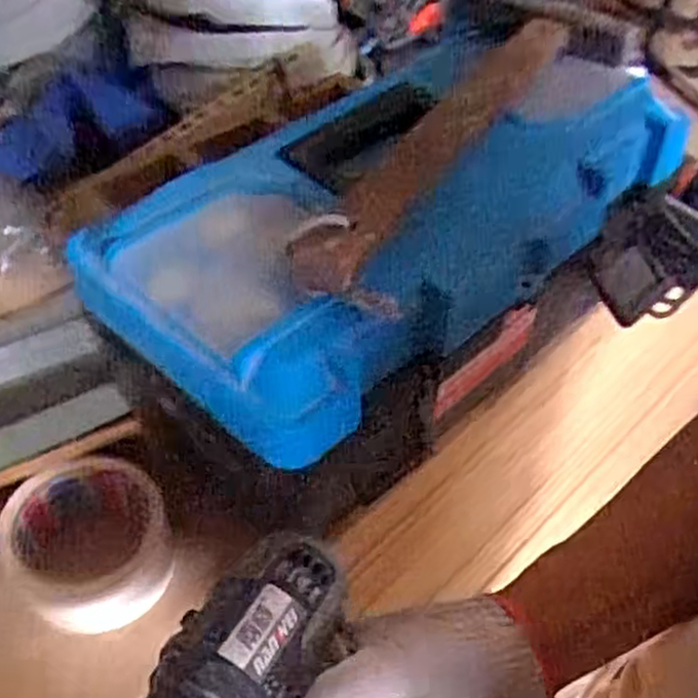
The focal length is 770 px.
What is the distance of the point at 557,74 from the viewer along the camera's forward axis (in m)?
0.60

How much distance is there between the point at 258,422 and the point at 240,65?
50.1 centimetres

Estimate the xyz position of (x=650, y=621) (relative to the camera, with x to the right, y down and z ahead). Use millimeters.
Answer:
(160, 145, 388)

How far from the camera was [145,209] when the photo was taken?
46.6 cm

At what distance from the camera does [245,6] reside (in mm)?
818

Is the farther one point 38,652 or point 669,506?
point 38,652

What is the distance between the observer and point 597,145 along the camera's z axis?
52.8 centimetres

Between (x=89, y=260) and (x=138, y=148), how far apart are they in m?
0.31

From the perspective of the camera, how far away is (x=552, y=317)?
625 mm

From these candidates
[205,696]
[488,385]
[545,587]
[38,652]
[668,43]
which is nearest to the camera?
[205,696]

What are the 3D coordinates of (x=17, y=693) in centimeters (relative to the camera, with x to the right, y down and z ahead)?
(-20.3, 21.1, 45.3)

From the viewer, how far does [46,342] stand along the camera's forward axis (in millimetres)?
619

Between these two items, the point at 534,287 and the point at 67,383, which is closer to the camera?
the point at 534,287

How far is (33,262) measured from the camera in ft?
2.26

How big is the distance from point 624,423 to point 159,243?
3.042 feet

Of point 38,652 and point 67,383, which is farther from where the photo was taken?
point 67,383

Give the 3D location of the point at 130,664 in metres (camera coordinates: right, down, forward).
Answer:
(-0.140, 0.203, 0.474)

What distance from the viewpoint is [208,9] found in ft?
2.64

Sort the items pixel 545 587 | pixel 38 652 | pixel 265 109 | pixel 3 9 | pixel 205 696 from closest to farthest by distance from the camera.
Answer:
1. pixel 205 696
2. pixel 545 587
3. pixel 38 652
4. pixel 265 109
5. pixel 3 9

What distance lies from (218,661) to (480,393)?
0.32m

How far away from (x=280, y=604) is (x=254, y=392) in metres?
0.11

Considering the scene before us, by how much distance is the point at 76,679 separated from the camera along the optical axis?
46.5 centimetres

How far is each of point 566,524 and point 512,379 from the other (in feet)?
2.11
